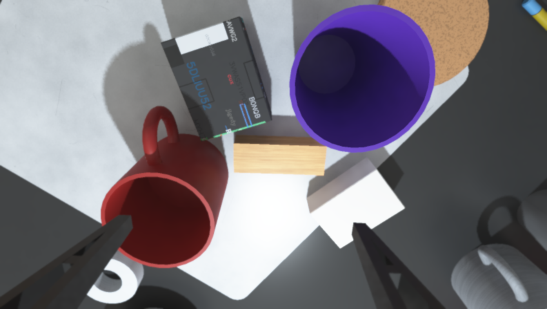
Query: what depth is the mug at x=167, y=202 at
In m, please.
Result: approximately 0.315 m
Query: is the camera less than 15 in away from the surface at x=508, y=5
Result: yes
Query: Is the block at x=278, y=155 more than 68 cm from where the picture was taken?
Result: no
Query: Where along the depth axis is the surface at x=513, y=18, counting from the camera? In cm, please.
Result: approximately 26.2 cm
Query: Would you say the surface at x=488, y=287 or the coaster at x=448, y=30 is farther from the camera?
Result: the surface at x=488, y=287
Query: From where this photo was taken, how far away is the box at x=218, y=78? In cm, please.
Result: approximately 24.3 cm
